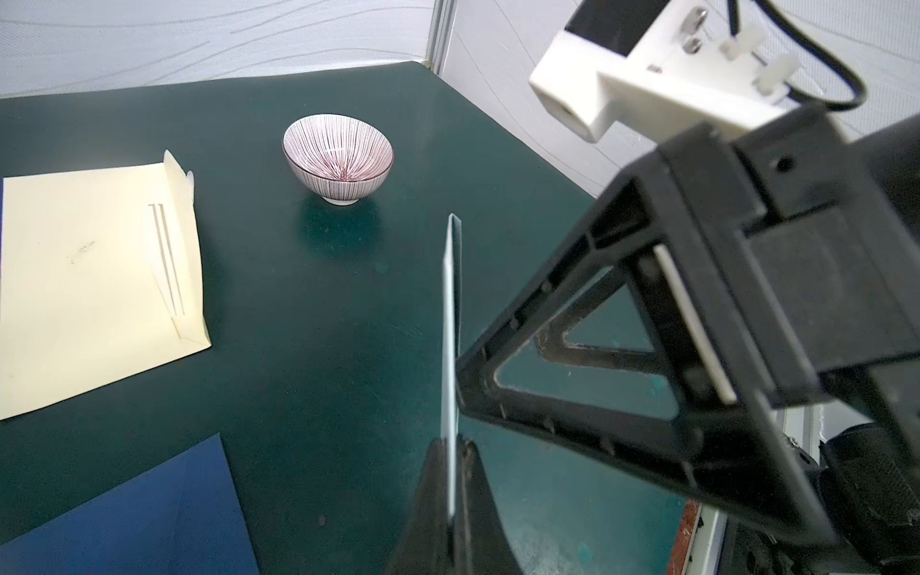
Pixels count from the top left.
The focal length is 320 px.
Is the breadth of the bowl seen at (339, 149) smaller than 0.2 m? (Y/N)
Y.

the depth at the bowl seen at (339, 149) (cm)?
The depth is 38.3 cm.

